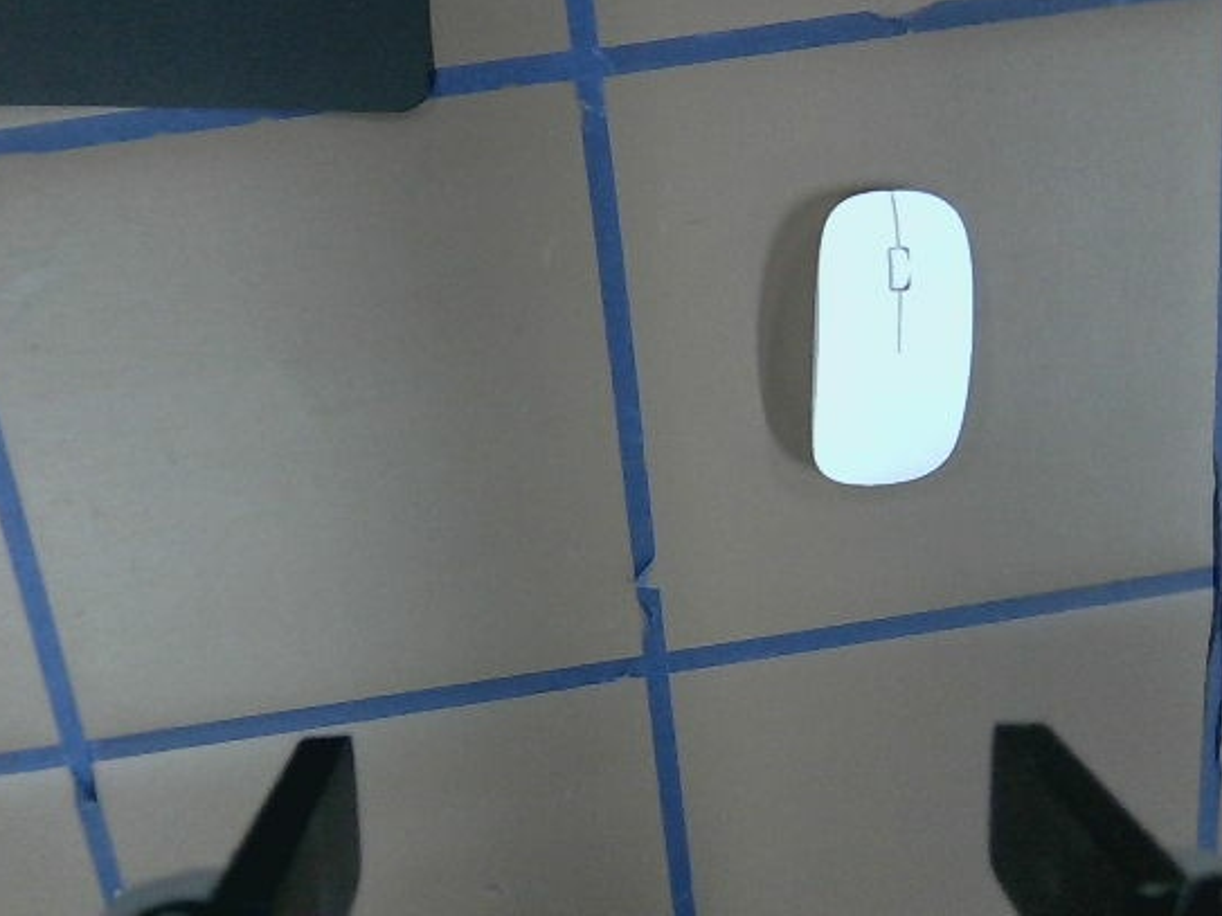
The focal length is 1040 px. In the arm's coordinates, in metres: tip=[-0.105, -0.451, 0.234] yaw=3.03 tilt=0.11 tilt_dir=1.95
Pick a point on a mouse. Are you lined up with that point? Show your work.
Mouse: at (892, 273)
Going straight down, the gripper lands at: (588, 404)
Error right in the image: about 0.109 m
Error up in the image: about 0.051 m
Image right, in the arm's axes = (cos(yaw), sin(yaw)) = (cos(3.03), sin(3.03)) = (-0.994, 0.111)
Image up, in the arm's axes = (-sin(yaw), cos(yaw)) = (-0.111, -0.994)
Move = error right * image right + error up * image up = 0.109 * (-0.994, 0.111) + 0.051 * (-0.111, -0.994) = (-0.114, -0.039) m
New position = tip + move = (-0.105, -0.451) + (-0.114, -0.039) = (-0.219, -0.490) m
Length of the move = sqrt((-0.114)^2 + (-0.039)^2) = 0.120 m
Lined up (within 0.02 m)? 0.120 >= 0.02, so no
